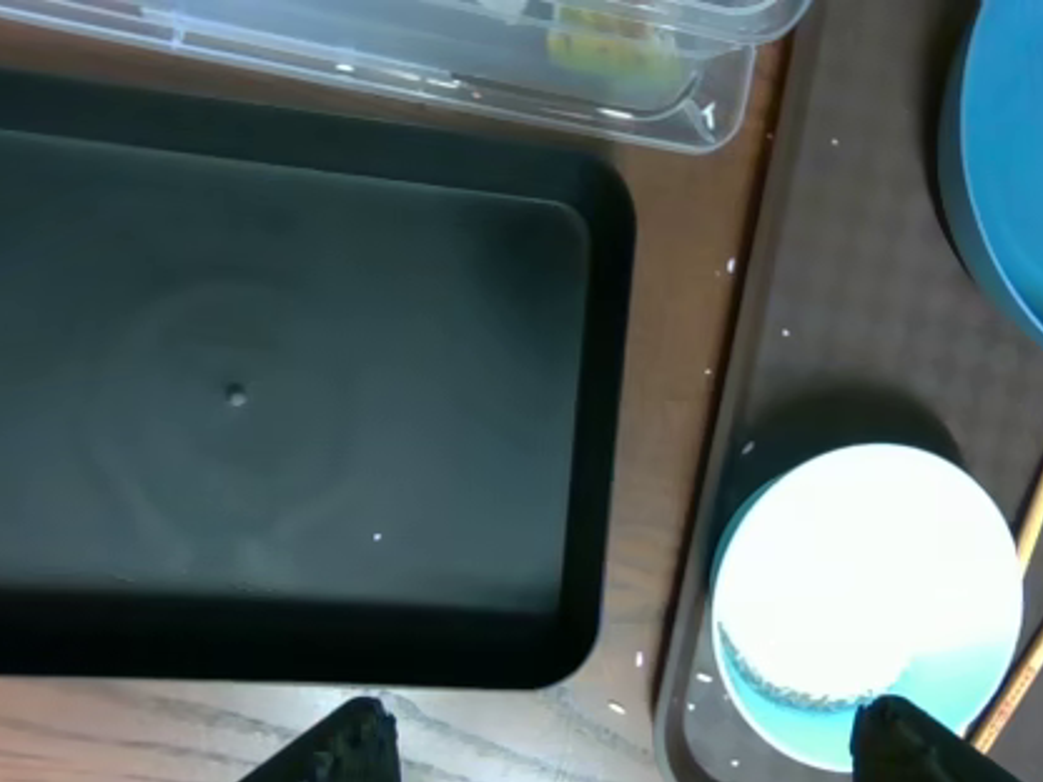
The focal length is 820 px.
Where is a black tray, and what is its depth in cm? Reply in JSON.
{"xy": [214, 374], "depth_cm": 29.2}
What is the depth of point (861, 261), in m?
0.331
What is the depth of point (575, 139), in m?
0.308
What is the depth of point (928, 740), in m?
0.080
